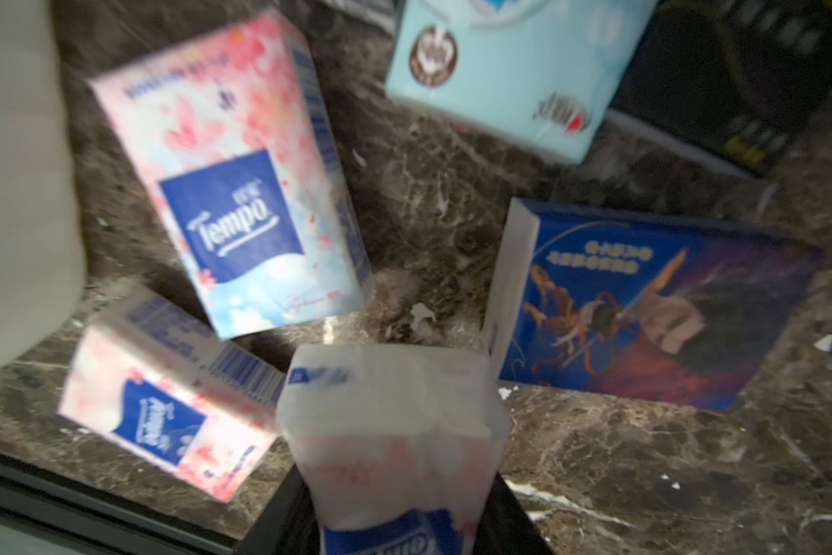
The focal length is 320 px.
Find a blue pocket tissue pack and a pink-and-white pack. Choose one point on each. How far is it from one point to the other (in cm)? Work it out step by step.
Blue pocket tissue pack: at (513, 53), depth ≈ 7.0 cm
Pink-and-white pack: at (169, 391), depth ≈ 11.4 cm
Difference across the image ≈ 13.2 cm
Depth difference = 11.4 - 7.0 = 4.4 cm
Total distance = sqrt(difference across the image^2 + depth difference^2) = sqrt(13.2^2 + 4.4^2) = 13.9 cm
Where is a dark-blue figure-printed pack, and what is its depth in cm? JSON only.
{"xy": [639, 304], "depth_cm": 9.0}
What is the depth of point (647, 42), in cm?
7.0
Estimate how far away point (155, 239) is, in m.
0.12
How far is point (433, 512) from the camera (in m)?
0.07
